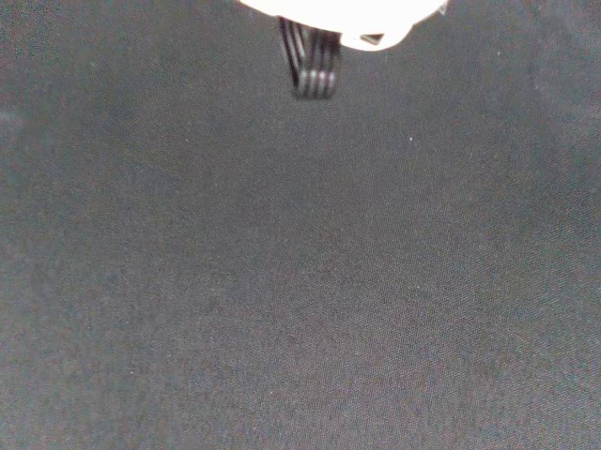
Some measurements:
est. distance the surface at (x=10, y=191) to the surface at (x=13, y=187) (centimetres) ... 0.2
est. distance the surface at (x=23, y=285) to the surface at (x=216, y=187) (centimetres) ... 9.0
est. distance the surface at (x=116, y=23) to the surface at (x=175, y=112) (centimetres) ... 4.2
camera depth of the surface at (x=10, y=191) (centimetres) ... 23.5
